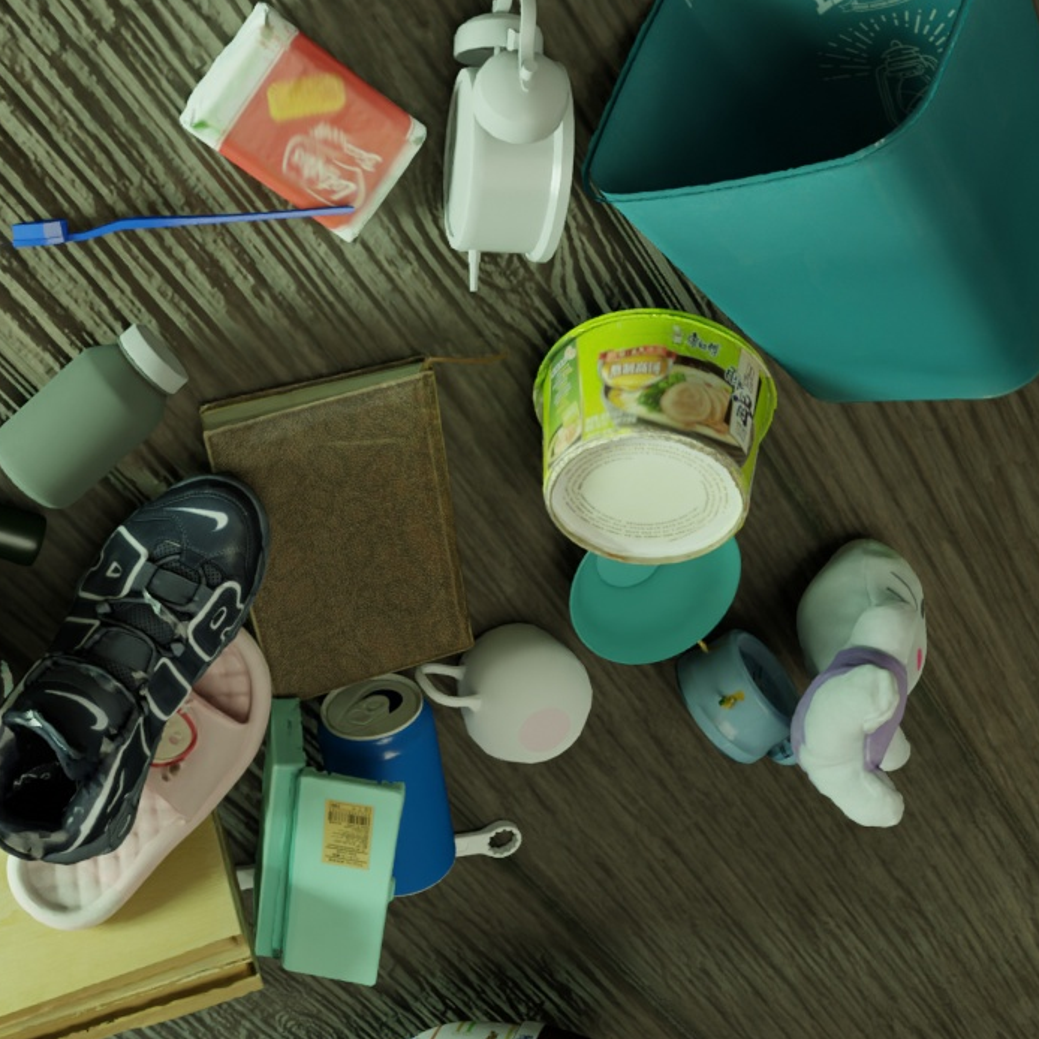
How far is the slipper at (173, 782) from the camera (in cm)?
86.0
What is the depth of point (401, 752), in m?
0.904
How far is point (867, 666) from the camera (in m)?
0.899
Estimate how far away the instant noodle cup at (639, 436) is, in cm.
82.2
